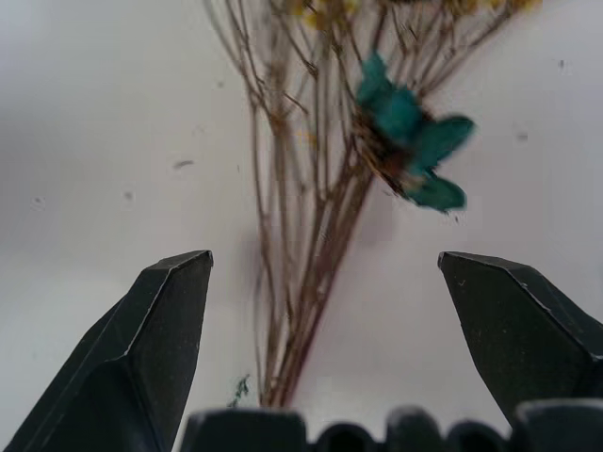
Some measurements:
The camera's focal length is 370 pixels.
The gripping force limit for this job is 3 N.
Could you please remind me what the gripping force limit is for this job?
The gripping force limit for this job is 3 N.
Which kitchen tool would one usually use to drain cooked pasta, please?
A colander
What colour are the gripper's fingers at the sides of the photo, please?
The gripper's fingers are black or very dark grey.
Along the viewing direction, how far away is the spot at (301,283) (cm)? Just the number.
13.5
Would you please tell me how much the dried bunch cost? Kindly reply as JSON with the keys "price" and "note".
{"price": null, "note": "The price can't be told from the photo."}
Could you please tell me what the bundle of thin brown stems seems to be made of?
Dried plant material
